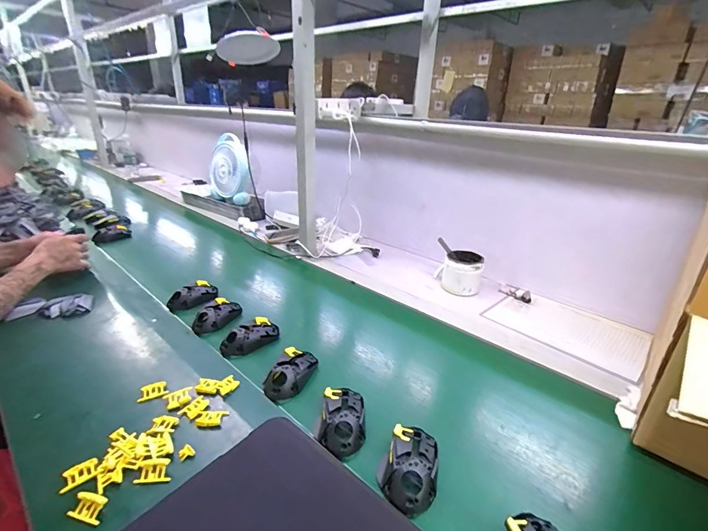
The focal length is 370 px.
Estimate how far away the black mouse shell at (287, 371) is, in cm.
63.7
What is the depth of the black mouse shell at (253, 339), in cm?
73.0
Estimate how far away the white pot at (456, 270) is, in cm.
95.3
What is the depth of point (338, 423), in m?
0.526
